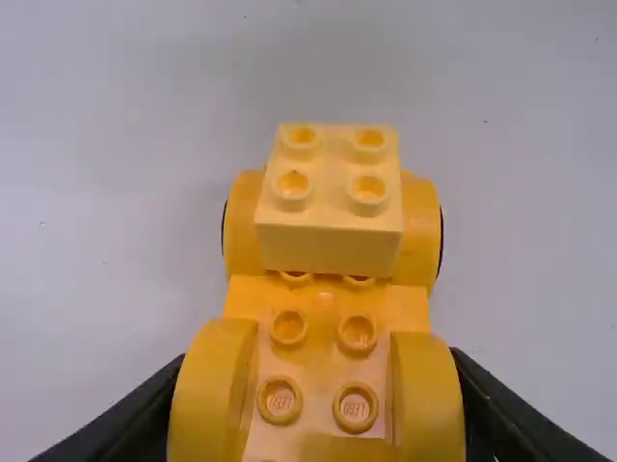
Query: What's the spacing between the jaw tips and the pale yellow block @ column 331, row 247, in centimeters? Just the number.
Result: 3.3
